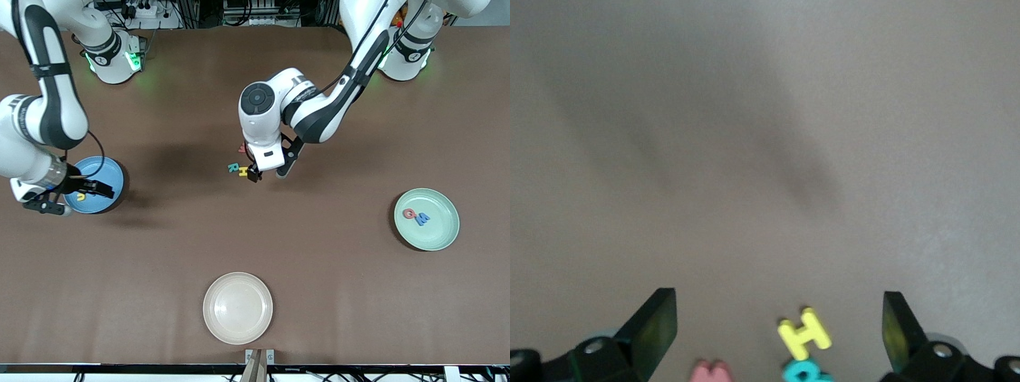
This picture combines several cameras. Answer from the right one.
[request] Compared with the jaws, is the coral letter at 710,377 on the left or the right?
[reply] Left
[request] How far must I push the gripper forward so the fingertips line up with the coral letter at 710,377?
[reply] ~3.9 in
